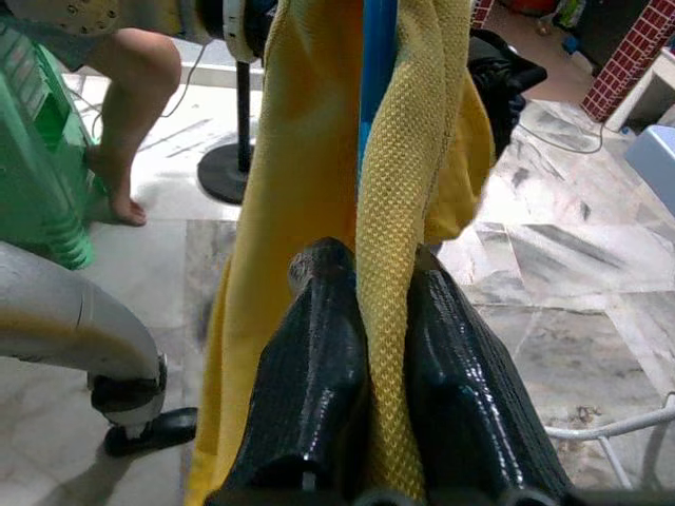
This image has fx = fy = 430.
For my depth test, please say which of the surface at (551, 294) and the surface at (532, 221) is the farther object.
surface at (532, 221)
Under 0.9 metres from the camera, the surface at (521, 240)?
no
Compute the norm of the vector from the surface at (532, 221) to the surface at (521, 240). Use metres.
0.11
